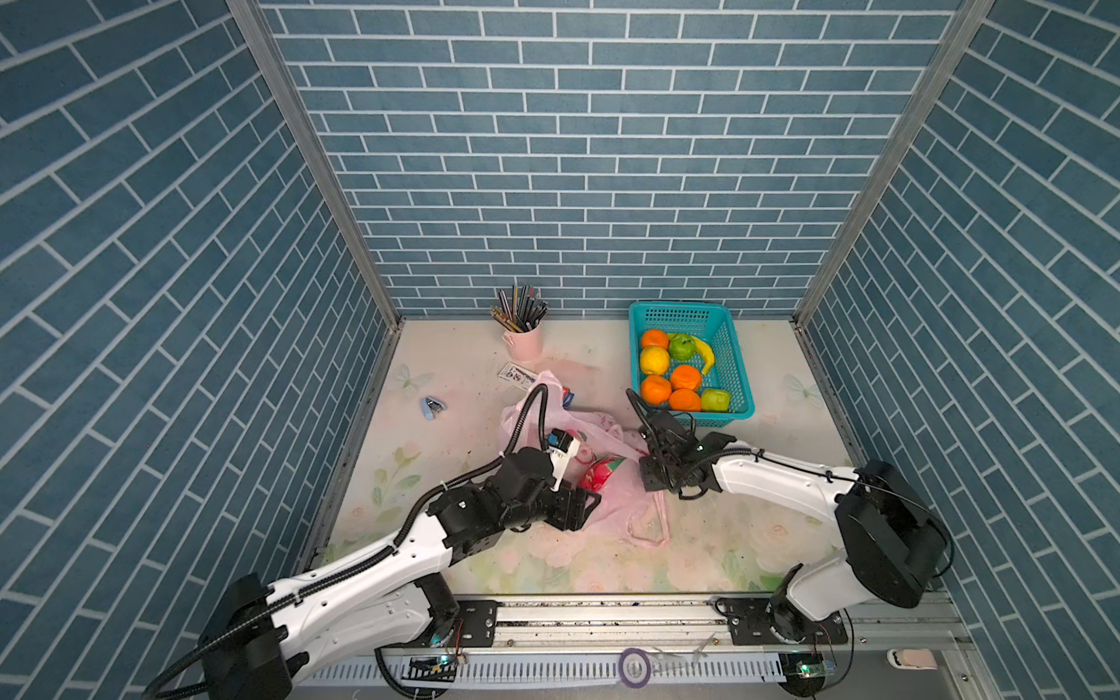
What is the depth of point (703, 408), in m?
0.994
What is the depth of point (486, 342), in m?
1.180
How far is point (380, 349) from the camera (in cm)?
122.1
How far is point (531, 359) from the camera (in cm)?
113.8
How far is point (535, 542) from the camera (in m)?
0.844
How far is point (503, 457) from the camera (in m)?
0.583
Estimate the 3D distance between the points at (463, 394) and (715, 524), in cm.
65.3
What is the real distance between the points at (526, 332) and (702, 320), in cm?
46.9
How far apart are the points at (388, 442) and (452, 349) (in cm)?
29.3
